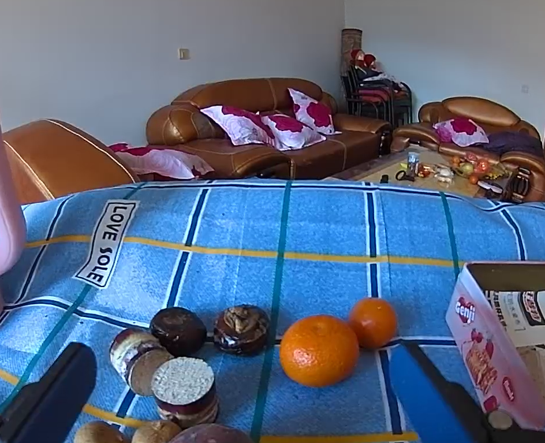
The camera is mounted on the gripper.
Please estimate how far the spot at pixel (32, 379) lies from the spot at pixel (340, 151). (Unit: m) Answer: Roughly 2.57 meters
In this picture, how far from the camera is the spot at pixel (130, 235), in m? Answer: Roughly 0.30 meters
Depth to the spot at pixel (32, 379), please. (Unit: m) Answer: Roughly 0.18 meters
How far is the spot at pixel (533, 292) from where the picture was taken, in m? Answer: Roughly 0.25 meters
What's the camera-distance offset of the spot at pixel (272, 106) beyond the spot at pixel (295, 249), in m? Answer: Roughly 2.52 meters
Could you check which is nearer to the camera, the spot at pixel (340, 151) or the spot at pixel (279, 314)? Answer: The spot at pixel (279, 314)
need distance the spot at pixel (533, 292) to the spot at pixel (279, 314)
(Unit: m) Answer: Roughly 0.23 meters
How far are the spot at pixel (130, 235) and the spot at pixel (295, 249) from each other, in m? Answer: Roughly 0.14 meters
